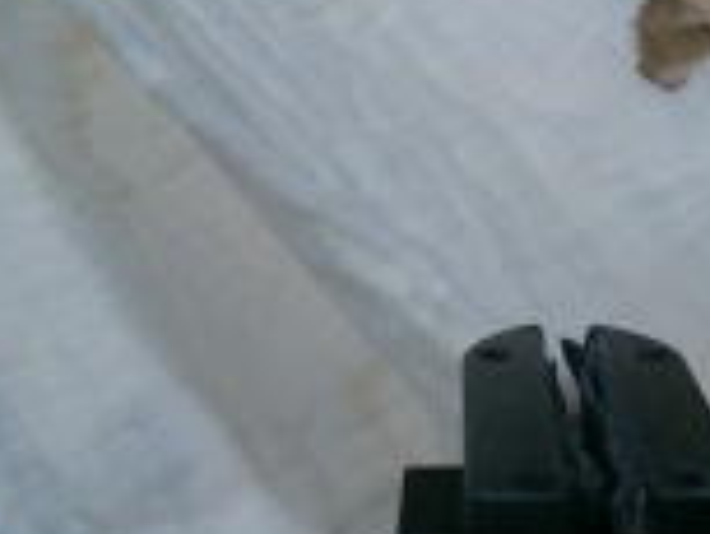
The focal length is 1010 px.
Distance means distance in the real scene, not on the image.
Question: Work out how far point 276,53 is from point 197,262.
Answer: 49 mm.

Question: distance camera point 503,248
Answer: 177 mm.

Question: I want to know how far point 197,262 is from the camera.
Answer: 190 mm.

